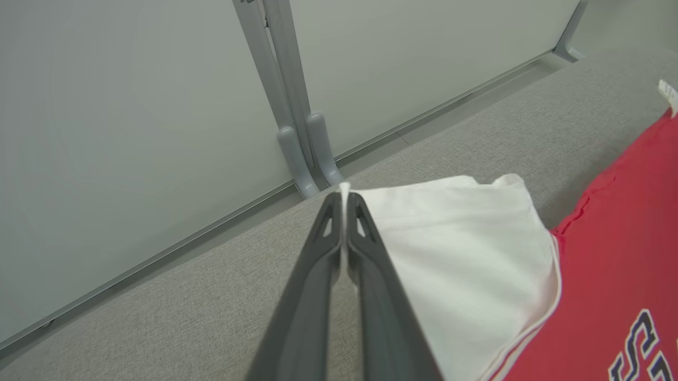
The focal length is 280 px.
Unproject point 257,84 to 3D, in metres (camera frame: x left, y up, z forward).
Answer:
(0.135, 0.176, 0.455)

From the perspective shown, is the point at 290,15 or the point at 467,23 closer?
the point at 290,15

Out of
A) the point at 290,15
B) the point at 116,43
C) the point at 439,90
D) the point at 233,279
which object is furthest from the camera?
the point at 439,90

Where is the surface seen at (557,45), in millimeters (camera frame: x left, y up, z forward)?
(-689, 460, 849)

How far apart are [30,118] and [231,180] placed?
1.017 ft

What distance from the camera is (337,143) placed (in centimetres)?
66.2

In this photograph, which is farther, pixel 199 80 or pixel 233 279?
pixel 199 80

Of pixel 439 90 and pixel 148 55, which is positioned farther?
pixel 439 90

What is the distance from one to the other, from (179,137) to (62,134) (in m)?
0.147

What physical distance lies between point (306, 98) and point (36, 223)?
501mm

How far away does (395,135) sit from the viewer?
2.438 feet

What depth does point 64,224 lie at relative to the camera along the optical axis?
0.453 meters

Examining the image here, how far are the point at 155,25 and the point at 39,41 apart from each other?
0.401 feet

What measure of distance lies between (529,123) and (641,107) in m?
0.166

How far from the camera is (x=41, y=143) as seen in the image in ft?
1.154

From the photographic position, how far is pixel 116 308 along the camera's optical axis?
0.878 ft

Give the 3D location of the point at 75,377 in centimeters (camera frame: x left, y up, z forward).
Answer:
(22.9, -16.4, 22.5)

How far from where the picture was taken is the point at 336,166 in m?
0.686

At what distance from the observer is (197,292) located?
10.38 inches

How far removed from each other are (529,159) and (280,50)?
1.255 ft

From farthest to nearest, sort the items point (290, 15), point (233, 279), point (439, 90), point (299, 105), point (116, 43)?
point (439, 90) → point (299, 105) → point (290, 15) → point (116, 43) → point (233, 279)

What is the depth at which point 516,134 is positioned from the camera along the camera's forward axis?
353 mm

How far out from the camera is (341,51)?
0.488m
